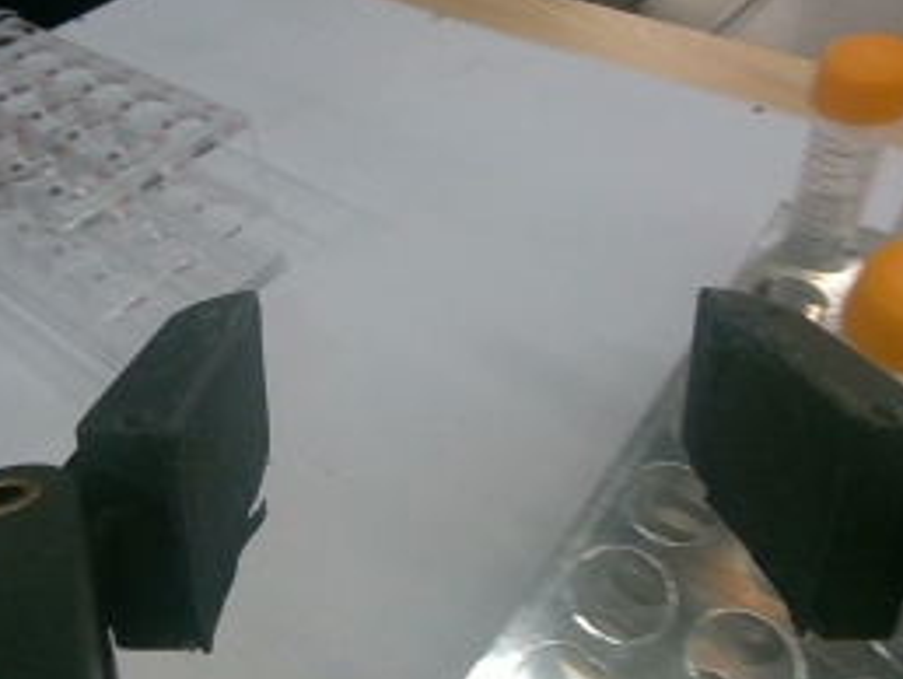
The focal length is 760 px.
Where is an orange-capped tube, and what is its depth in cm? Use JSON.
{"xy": [869, 75], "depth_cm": 16.0}
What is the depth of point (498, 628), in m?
0.214
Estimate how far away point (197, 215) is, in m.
0.297
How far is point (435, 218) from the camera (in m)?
0.337
